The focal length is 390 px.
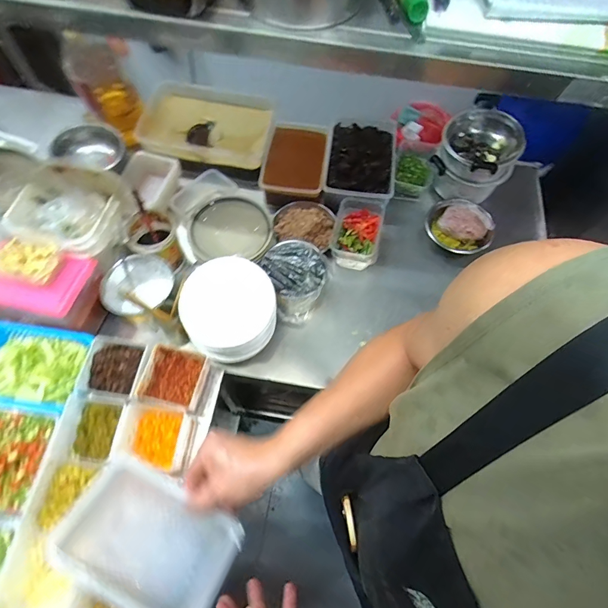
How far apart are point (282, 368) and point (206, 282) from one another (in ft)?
0.865

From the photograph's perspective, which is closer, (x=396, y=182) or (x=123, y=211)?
(x=123, y=211)

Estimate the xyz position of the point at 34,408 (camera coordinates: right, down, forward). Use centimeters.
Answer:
(-51.5, 20.1, 73.8)

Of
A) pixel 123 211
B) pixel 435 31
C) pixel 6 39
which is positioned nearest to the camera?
pixel 435 31

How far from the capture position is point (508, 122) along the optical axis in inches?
38.61

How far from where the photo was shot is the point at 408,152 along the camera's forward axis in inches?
44.12

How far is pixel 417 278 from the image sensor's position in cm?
104.6

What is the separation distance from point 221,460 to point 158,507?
0.141 metres

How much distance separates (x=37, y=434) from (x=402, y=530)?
0.726 metres

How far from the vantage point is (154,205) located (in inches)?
41.27

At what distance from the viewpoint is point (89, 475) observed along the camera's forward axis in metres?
0.720

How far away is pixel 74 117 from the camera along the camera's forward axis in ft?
4.196

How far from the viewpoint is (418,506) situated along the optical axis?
29.8 cm

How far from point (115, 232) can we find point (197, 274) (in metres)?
0.251

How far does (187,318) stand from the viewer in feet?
2.553

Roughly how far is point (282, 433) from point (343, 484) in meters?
0.462

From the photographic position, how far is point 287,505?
1485 mm

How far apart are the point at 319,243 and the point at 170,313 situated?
426 millimetres

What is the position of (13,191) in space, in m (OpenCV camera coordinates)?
(-0.632, -0.245, 0.838)

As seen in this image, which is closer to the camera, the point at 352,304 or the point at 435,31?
the point at 435,31

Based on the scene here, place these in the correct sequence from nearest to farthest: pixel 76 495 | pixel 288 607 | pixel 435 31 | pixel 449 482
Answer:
pixel 449 482 < pixel 435 31 < pixel 288 607 < pixel 76 495

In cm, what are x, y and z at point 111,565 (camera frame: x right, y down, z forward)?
(-23.3, 31.6, 46.7)

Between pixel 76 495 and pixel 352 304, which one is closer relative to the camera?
pixel 76 495
